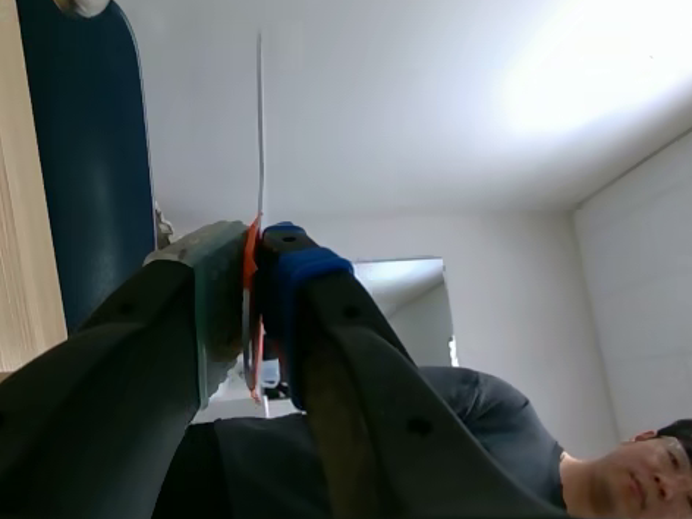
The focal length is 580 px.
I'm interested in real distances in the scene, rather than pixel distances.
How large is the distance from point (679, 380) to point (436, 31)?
166.6cm

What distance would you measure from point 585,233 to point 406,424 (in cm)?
292.1

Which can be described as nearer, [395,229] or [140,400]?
[140,400]

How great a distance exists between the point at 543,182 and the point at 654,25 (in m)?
1.024

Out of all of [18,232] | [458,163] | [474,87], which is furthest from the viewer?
[458,163]

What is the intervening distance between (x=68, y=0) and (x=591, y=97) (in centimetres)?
200.4

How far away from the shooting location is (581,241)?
280.5 centimetres

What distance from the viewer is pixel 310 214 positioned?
2615mm

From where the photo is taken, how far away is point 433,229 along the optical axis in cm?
276.3

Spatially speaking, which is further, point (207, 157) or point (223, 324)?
point (207, 157)

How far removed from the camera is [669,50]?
163.5 cm

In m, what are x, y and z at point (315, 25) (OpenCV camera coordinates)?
(-0.075, -0.581, 1.394)

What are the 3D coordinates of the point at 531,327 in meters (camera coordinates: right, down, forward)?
(0.847, 0.310, 2.707)

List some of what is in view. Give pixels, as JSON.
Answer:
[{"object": "person", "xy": [654, 475]}, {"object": "paddle", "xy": [261, 118]}]

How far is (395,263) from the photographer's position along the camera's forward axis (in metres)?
2.703

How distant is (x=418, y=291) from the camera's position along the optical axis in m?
2.935

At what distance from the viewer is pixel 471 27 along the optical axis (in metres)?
1.457

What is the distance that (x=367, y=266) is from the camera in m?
2.699
